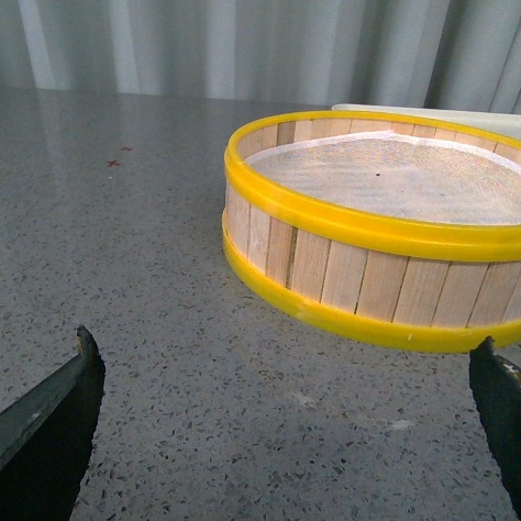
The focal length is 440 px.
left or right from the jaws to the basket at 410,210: Right
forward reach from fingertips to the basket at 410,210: 19 centimetres
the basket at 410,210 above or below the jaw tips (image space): Above
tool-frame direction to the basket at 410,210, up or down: Down
